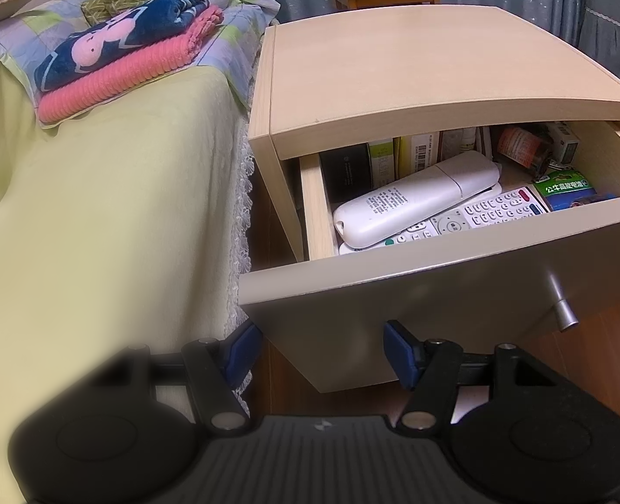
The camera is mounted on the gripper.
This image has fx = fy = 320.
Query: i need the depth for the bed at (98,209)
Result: About 31.0 centimetres from the camera.
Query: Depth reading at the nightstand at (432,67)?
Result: 22.7 centimetres.
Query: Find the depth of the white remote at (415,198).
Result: The depth is 25.7 centimetres.
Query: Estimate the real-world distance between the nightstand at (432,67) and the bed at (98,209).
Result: Close to 36.8 centimetres.
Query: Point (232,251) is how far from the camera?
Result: The camera is 53.6 centimetres from point (232,251).
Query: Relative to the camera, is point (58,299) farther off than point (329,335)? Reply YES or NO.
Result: YES
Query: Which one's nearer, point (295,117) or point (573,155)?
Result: It looks like point (295,117) is nearer.
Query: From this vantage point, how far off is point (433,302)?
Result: Around 12.4 centimetres.
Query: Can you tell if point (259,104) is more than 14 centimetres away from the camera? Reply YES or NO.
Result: YES
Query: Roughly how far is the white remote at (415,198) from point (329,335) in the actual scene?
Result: 16.3 centimetres
